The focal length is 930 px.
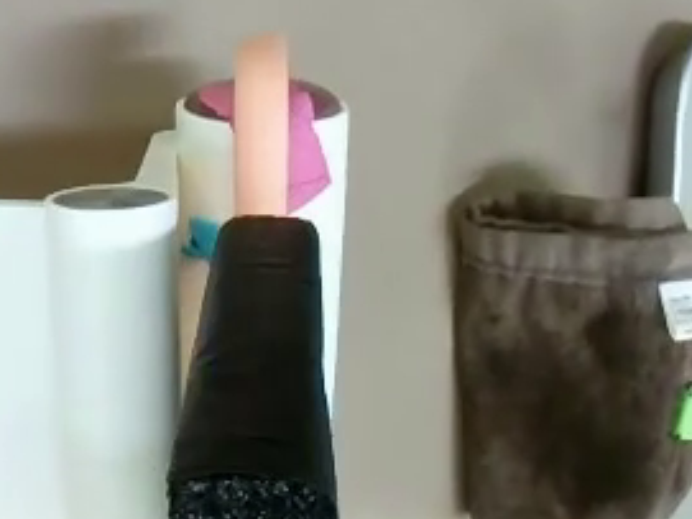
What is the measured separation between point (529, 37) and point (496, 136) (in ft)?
0.157

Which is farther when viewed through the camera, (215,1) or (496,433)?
(496,433)

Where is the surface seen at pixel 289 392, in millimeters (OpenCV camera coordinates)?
(-7, 17, 118)

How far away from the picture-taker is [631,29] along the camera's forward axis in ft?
1.516

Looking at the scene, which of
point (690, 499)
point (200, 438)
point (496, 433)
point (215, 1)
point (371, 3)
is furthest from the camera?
point (690, 499)

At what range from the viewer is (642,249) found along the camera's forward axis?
0.361 metres

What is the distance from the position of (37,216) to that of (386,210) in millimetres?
186

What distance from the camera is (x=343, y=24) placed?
12.48 inches

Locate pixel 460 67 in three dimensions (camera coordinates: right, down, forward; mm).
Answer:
(47, -76, 367)

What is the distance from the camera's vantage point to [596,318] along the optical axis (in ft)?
1.218

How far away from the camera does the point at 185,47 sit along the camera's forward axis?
27.3 centimetres

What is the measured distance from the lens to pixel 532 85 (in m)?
0.405

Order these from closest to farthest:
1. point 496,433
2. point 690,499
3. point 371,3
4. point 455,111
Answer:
point 371,3
point 455,111
point 496,433
point 690,499

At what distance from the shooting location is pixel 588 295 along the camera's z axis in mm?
370

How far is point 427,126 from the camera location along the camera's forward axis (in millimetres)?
359

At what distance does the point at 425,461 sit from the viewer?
0.404 m

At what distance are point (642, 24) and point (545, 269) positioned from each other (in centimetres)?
17.7

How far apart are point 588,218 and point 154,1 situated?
205 millimetres

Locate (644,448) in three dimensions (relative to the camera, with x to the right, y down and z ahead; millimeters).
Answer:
(129, 77, 377)

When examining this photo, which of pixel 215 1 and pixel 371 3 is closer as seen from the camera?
pixel 215 1

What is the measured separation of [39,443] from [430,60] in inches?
8.77

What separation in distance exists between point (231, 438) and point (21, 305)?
9.7 cm

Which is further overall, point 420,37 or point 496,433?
point 496,433
